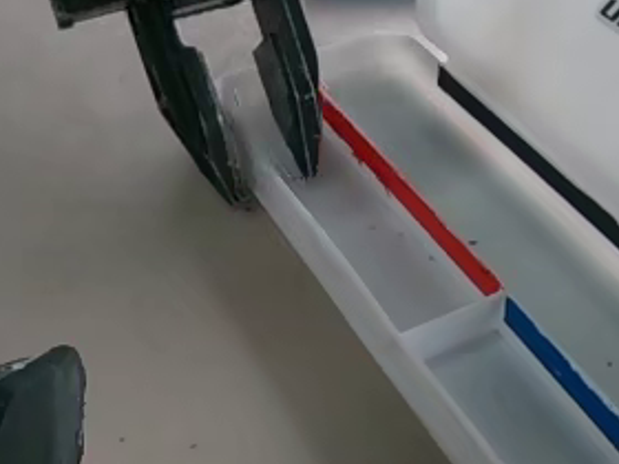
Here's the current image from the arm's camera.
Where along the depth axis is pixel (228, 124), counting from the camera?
Close to 30.4 centimeters.

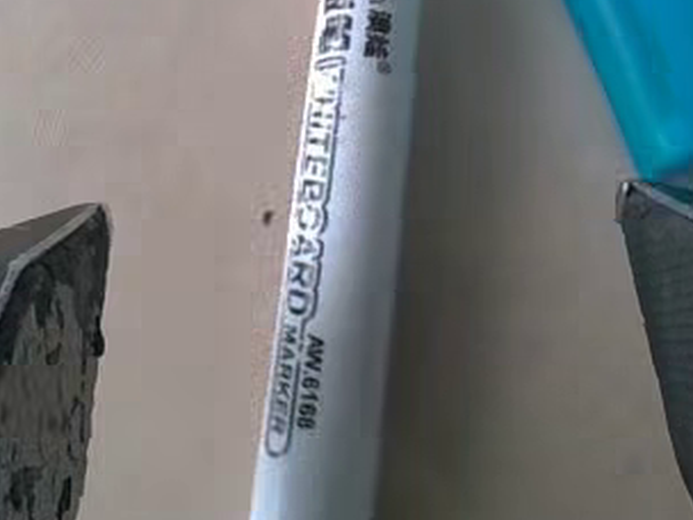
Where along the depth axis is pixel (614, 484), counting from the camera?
Close to 10.5 centimeters.

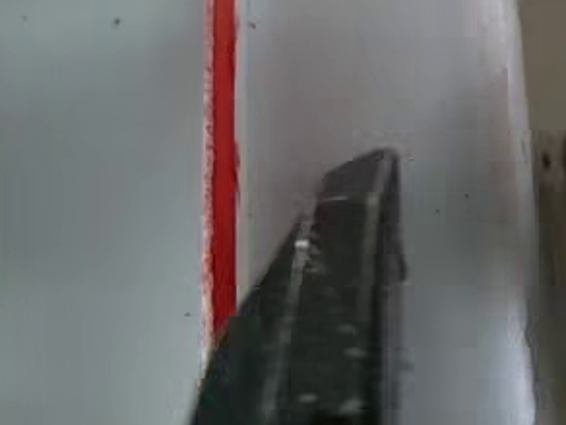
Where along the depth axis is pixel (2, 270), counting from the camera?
Close to 10.9 centimeters.

